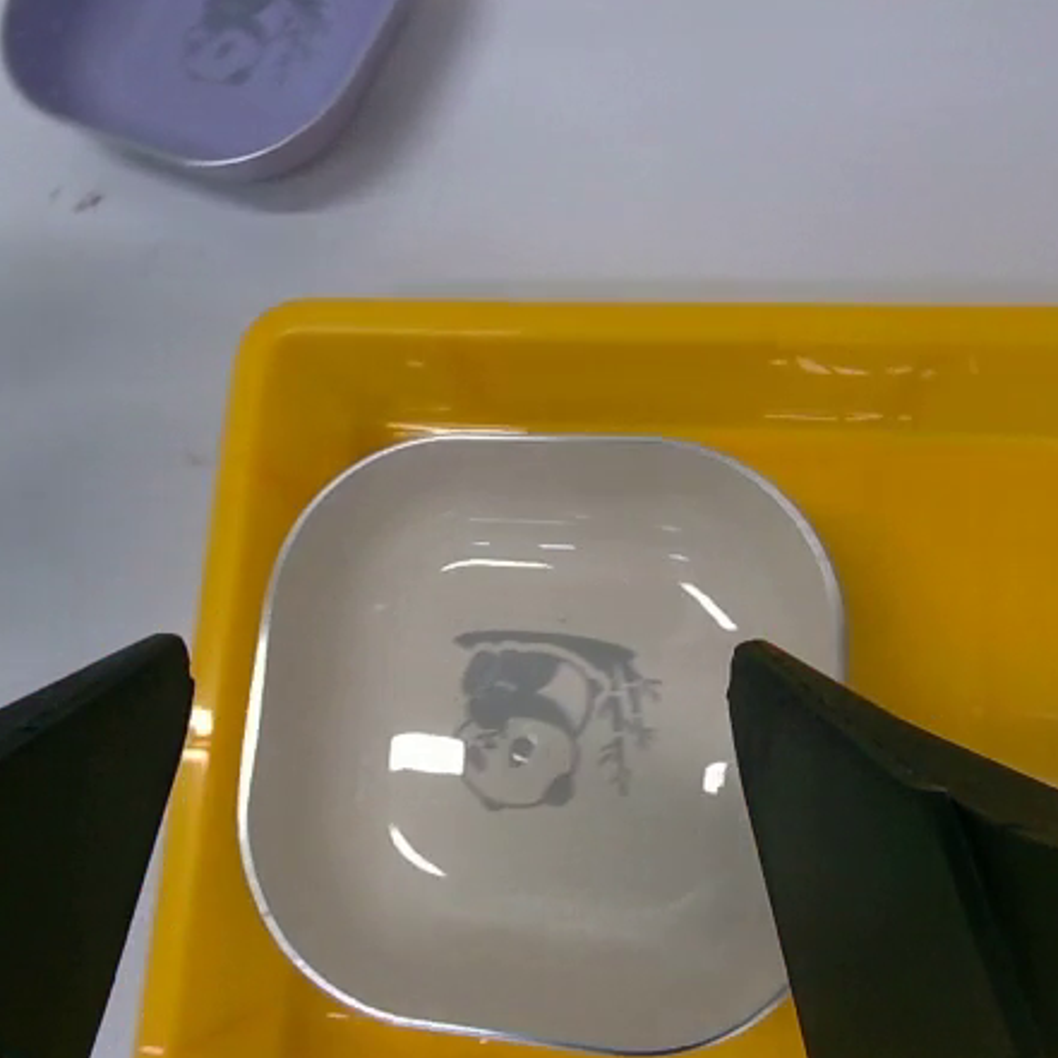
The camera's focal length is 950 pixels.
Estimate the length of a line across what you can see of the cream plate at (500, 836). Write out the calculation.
True size ≈ 14.2 cm
Opposite edges: (499, 1034), (580, 438)
Size in pixels = √((580 − 499)² + (1034 − 438)²) = 601 px
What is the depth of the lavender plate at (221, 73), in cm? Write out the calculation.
True size ≈ 13.3 cm
Opposite edges: (10, 75), (370, 75)
Size in pixels = 370 − 10 = 360 px
Distance from the camera = focal length × true size / size in pixels = 950 × 13.3 / 360 = 35.1 cm
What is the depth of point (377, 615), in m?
0.264
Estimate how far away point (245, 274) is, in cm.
33.7
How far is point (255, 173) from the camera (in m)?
0.330
